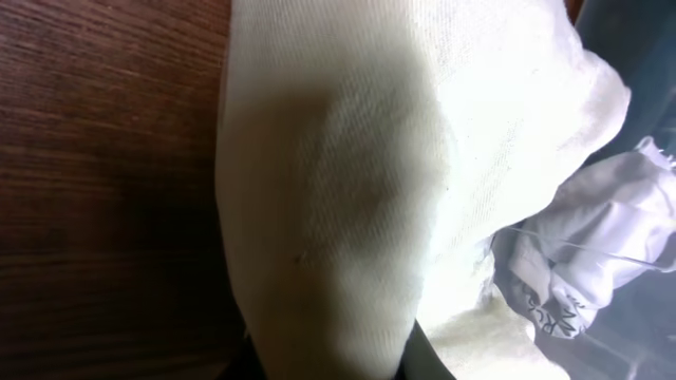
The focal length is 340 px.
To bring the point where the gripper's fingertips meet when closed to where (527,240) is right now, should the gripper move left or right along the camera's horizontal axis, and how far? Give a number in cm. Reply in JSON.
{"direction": "right", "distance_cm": 14.3}

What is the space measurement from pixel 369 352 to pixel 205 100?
0.271 ft

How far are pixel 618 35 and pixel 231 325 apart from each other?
0.884 ft

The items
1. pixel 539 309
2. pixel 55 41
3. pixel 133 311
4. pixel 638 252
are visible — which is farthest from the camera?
pixel 539 309

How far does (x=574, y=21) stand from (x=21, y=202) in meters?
0.300

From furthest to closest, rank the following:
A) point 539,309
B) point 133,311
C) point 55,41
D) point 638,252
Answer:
point 539,309 > point 638,252 > point 133,311 > point 55,41

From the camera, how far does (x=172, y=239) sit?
108 millimetres

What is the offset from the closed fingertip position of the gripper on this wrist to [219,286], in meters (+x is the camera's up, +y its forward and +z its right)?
(-0.001, 0.028, -0.042)

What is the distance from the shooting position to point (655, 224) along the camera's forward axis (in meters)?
0.204

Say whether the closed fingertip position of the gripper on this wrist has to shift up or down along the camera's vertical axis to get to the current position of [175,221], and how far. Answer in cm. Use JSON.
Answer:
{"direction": "up", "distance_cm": 2.4}

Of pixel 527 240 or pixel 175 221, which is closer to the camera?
pixel 175 221

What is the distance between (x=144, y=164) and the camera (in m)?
0.097

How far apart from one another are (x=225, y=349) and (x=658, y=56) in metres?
0.275

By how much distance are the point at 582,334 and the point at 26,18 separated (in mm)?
329

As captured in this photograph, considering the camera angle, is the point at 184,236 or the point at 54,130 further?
the point at 184,236

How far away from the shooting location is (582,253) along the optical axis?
0.227 m

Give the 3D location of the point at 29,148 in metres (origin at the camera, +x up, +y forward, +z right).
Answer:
(0.010, 0.081, -0.074)

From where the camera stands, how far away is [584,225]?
0.220m

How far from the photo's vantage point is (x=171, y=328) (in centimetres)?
11.6

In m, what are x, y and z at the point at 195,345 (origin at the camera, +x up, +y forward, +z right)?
(-0.056, 0.123, -0.052)

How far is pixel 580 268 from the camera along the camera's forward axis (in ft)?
0.763

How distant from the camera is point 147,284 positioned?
10.7cm

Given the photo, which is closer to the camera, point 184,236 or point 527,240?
point 184,236

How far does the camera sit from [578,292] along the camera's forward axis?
240 millimetres

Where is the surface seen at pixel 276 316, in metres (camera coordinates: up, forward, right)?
(-0.028, 0.075, -0.014)

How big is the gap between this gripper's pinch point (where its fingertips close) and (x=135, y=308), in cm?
6.4

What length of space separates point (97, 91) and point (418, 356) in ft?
0.318
